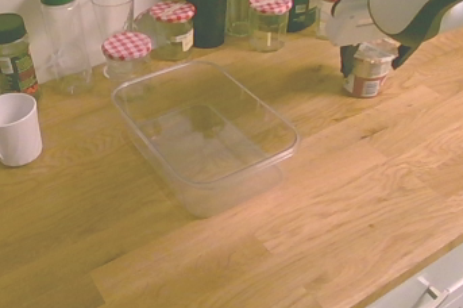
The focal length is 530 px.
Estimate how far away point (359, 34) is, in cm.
77.0
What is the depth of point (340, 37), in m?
0.767
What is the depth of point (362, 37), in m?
0.776
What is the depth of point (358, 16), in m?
0.737
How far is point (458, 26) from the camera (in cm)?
58.5
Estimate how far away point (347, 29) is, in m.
0.755
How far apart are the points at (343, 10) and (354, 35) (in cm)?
5.4
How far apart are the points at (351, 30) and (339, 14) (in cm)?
3.5
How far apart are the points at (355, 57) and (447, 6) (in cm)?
30.0
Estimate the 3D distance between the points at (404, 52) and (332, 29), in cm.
16.3
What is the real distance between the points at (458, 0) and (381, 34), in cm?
26.1
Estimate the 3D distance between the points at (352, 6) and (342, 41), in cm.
6.3
